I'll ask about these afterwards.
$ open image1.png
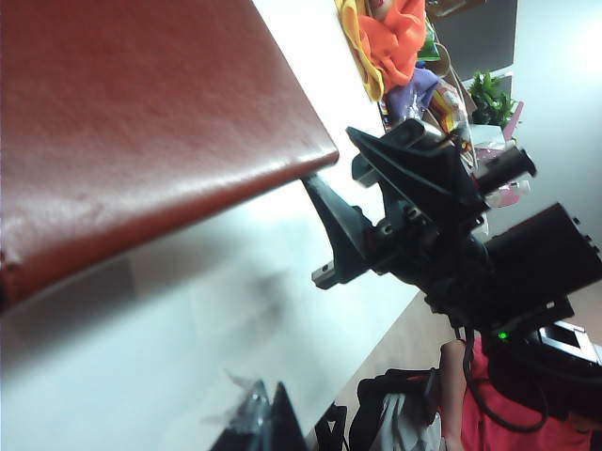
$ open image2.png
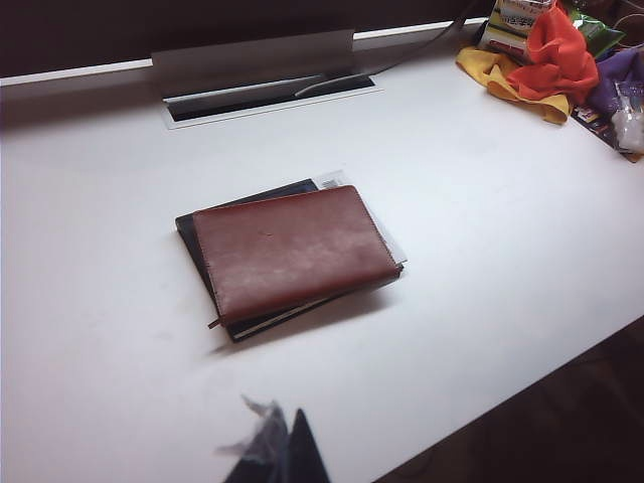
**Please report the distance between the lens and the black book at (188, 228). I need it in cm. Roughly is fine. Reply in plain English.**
The depth is 56 centimeters.

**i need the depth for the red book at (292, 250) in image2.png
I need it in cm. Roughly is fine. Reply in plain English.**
Roughly 55 centimeters from the viewpoint.

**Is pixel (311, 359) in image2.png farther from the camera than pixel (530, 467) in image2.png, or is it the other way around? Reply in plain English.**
I think pixel (530, 467) in image2.png.

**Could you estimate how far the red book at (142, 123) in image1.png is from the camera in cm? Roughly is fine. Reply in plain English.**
I'd say 16 centimeters.

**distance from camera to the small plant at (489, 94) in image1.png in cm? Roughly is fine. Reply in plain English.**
Estimated at 150 centimeters.

